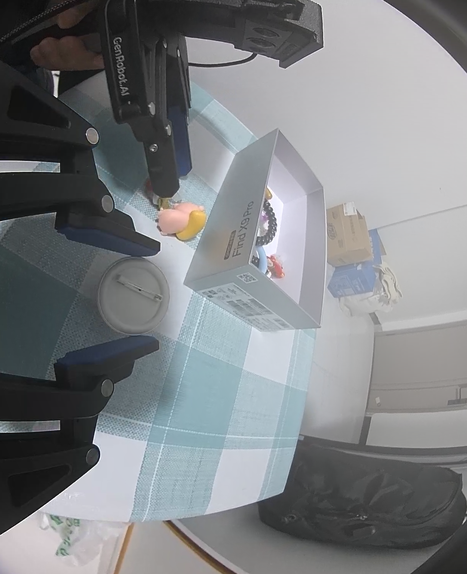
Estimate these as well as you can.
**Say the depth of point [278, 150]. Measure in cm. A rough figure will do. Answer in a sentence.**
Its depth is about 23 centimeters.

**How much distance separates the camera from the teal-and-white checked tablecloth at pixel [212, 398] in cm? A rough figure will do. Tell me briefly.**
17 centimeters, roughly.

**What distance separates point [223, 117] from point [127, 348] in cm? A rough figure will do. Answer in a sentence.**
They're about 29 centimeters apart.

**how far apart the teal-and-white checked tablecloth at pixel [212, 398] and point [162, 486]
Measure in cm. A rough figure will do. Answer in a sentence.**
It comes to 8 centimeters.

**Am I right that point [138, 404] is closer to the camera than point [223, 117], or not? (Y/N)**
Y

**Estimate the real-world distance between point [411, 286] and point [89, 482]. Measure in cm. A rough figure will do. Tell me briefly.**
approx 204 centimeters

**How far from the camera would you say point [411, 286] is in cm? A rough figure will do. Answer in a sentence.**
It's about 148 centimeters away.

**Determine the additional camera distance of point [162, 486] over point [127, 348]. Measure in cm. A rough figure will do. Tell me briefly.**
3 centimeters behind.

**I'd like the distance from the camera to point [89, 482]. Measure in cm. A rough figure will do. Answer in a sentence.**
The camera is 8 centimeters from point [89, 482].

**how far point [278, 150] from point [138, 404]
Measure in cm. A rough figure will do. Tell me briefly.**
About 27 centimeters, straight-line.

